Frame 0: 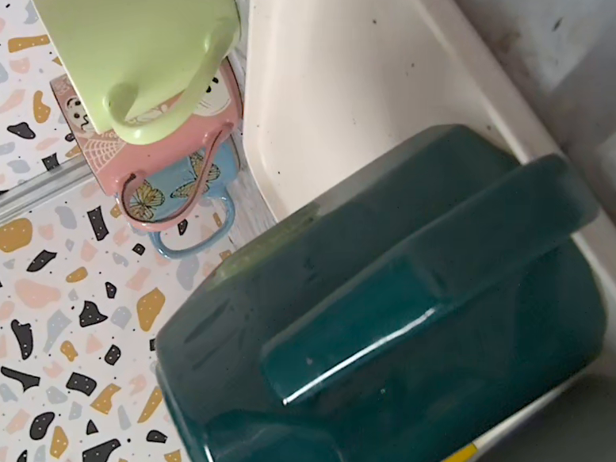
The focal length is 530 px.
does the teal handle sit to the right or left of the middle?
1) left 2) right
2)
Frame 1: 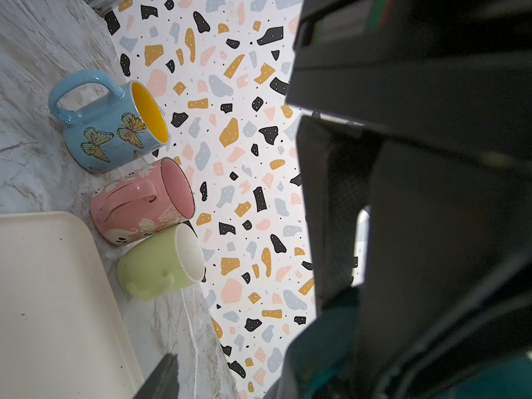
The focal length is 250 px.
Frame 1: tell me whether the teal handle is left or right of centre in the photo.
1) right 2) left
2)
